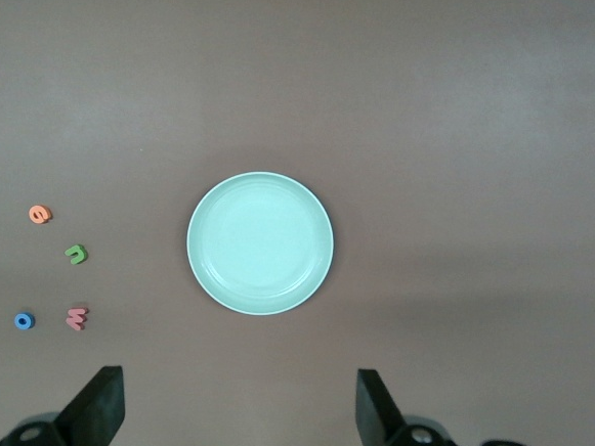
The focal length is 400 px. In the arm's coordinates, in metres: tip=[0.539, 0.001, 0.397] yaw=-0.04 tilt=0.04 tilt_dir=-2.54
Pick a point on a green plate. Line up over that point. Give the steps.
Green plate: at (260, 242)
Going straight down, the gripper lands at: (269, 236)
Gap right in the image ≈ -0.012 m
Gap up in the image ≈ -0.008 m
Image right, in the arm's axes = (cos(yaw), sin(yaw)) = (cos(-0.04), sin(-0.04)) = (0.999, -0.040)
Image up, in the arm's axes = (-sin(yaw), cos(yaw)) = (0.040, 0.999)
Move = gap right × image right + gap up × image up = -0.012 × (0.999, -0.040) + (-0.008) × (0.040, 0.999) = (-0.012, -0.008) m
New position = tip + move = (0.539, 0.001) + (-0.012, -0.008) = (0.527, -0.007) m
Length of the move = √((-0.012)² + (-0.008)²) = 0.014 m
Lined up before moving (within 0.02 m)? 0.014 < 0.02, so yes
